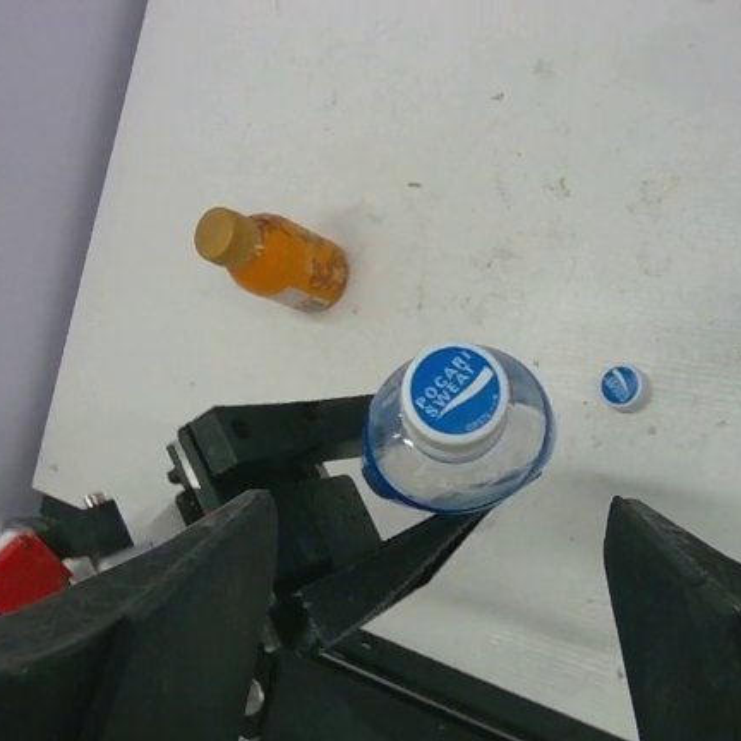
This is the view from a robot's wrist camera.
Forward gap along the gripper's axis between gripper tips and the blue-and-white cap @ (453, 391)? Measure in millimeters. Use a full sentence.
Depth-wise, along the approach, the blue-and-white cap @ (453, 391) lies in front of the fingers by 51 millimeters.
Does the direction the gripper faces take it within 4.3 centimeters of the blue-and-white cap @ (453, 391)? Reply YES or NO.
YES
